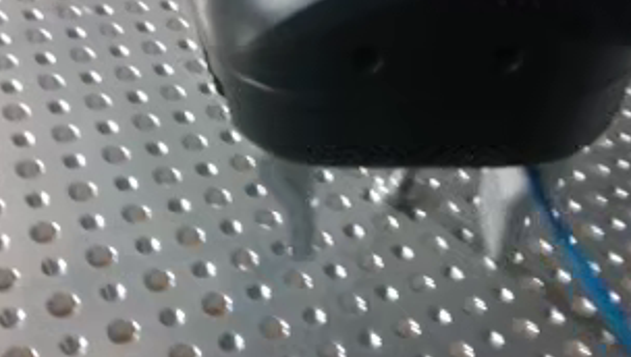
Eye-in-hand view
- Say the depth of point [627, 212]. I need it in cm.
- About 26.7 cm
- From this vantage point, how far off is point [571, 175]? I need it in cm.
- About 27.5 cm
- How far is point [177, 283] from where the picture was taken? I need it in cm.
- About 20.6 cm
- If you measured straight from point [617, 245] to point [173, 229] with a ruler, what would you get? I need it in cm.
- About 17.7 cm
- Range to point [443, 297]? I need it in cm.
- About 22.1 cm
